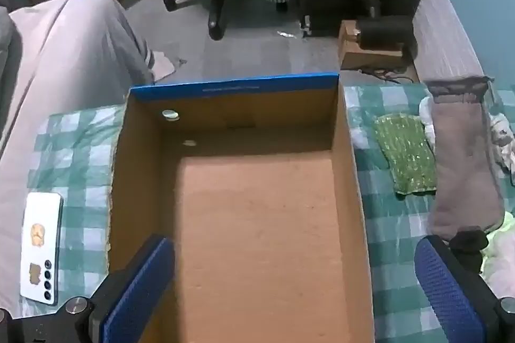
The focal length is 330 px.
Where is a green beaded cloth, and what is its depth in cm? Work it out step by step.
Position in the image: (404, 153)
Edge pixels: (391, 112), (421, 194)
Size in the image = √((421 − 391)² + (194 − 112)²) = 87 px
Real size ≈ 11.1 cm
Depth = focal length × real size ÷ size in the image = 330 × 11.1 ÷ 87 = 42.1 cm
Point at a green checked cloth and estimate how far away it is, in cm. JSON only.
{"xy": [401, 299], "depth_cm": 33.4}
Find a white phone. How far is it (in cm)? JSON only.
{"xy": [42, 247], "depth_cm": 33.8}
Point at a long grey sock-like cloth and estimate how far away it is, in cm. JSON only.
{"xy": [465, 166], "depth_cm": 32.7}
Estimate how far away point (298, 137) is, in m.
0.410
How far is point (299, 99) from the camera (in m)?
0.351
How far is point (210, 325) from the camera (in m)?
0.320
